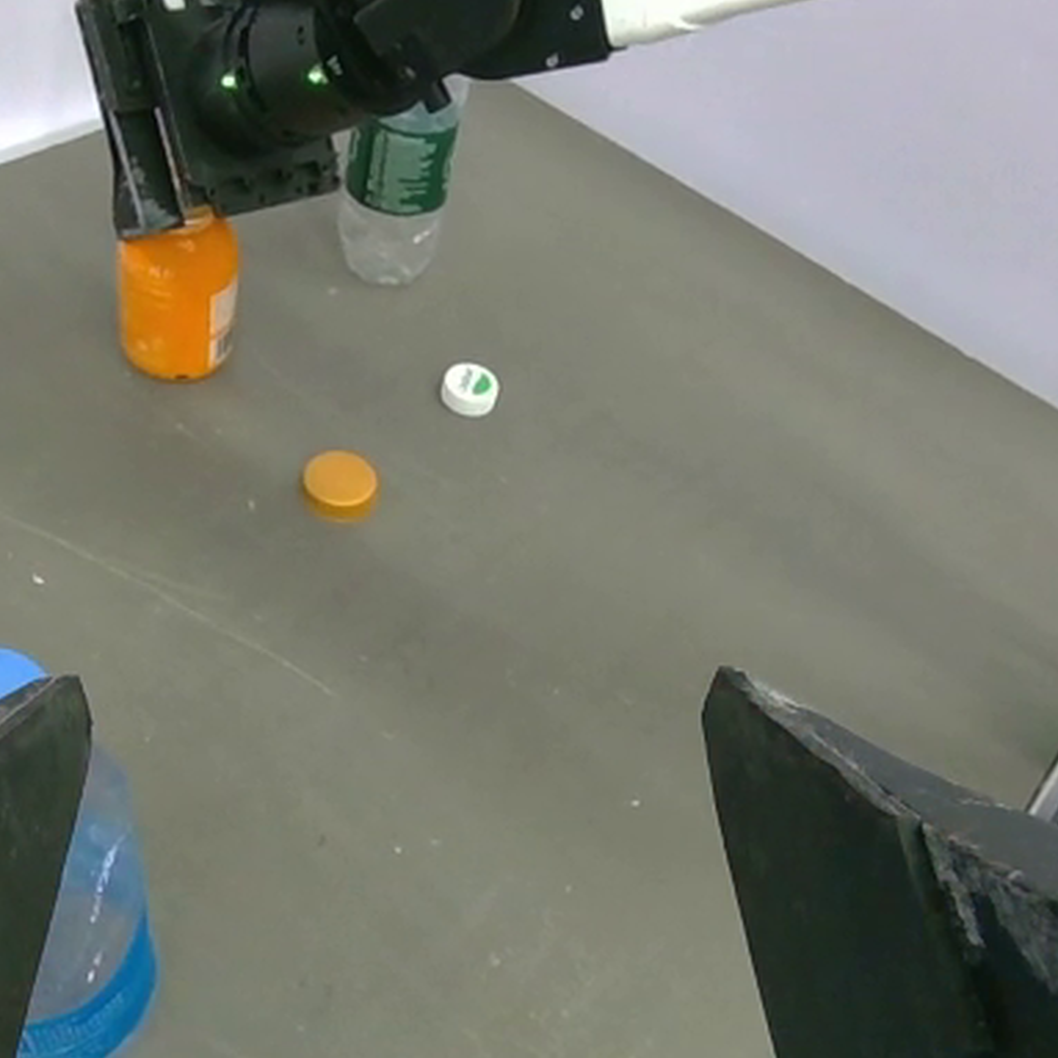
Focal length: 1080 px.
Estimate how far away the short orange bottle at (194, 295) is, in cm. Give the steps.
True size: about 6.2 cm
Opposite edges: (120, 295), (236, 295)
Apparent size = 236 - 120 = 116 px
Distance from the camera = focal length * true size / apparent size = 1080 * 6.2 / 116 = 57.7 cm
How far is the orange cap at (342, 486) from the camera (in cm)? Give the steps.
True size: about 3.9 cm
Opposite edges: (302, 486), (377, 486)
Apparent size = 377 - 302 = 75 px
Distance from the camera = focal length * true size / apparent size = 1080 * 3.9 / 75 = 56.2 cm
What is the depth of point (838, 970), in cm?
10.4
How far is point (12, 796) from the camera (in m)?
0.121
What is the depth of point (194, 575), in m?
0.525
